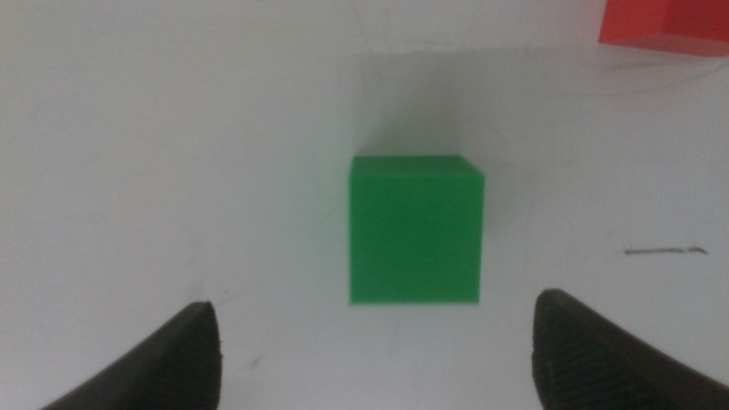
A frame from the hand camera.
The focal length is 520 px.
What left/right and up/down correction puts the red cube @ (x=672, y=22) dead ahead of the jaws? No need to be exact. Answer in a sentence.
Answer: It needs 10 cm right and 7 cm up.
fingertips to the green cube @ (x=415, y=230) under 5.1 cm? Yes or no?
Answer: No.
Measured only along the gripper's pointing direction, how far away from the fingertips is the red cube @ (x=672, y=22)? No need to be exact. Answer in a sentence.
Answer: That'd be 9 cm.
